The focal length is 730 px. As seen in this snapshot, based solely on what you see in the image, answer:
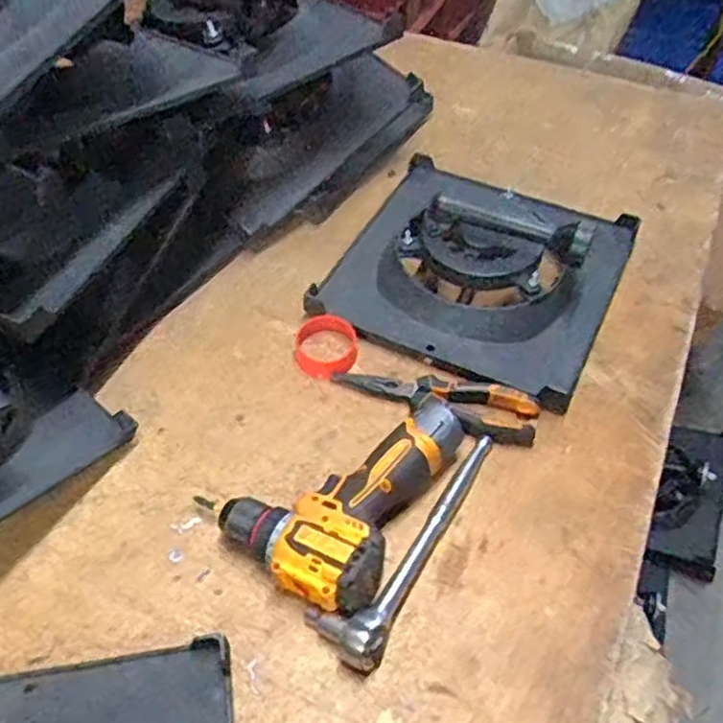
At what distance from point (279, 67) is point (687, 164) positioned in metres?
0.533

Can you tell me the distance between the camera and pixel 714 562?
1.424 metres

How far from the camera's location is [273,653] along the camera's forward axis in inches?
22.94

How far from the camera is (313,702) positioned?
55.7 cm

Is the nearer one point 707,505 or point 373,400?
point 373,400

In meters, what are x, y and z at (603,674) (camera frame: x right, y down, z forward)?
(0.191, 0.247, 0.573)

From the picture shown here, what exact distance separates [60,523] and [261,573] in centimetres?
19.4

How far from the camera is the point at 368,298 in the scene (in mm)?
815

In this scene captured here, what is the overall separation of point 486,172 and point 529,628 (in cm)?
59.3

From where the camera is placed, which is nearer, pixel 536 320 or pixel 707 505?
pixel 536 320

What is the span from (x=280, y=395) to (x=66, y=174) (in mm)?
284

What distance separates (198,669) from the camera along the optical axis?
21.69 inches

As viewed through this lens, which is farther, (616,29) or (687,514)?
(616,29)

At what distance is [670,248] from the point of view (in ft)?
2.817

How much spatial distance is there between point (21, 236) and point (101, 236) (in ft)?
0.237

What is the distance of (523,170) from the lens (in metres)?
0.957

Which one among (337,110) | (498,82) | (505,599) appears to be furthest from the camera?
(498,82)

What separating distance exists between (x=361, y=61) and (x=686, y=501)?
1069 mm

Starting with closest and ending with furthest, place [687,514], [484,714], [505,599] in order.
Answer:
1. [484,714]
2. [505,599]
3. [687,514]

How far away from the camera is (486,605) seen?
1.987ft

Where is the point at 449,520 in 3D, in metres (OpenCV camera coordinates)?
(0.077, 0.138, 0.633)

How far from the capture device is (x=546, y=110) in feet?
3.378

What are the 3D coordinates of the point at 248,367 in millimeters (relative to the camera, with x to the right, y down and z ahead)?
(-117, 6, 756)
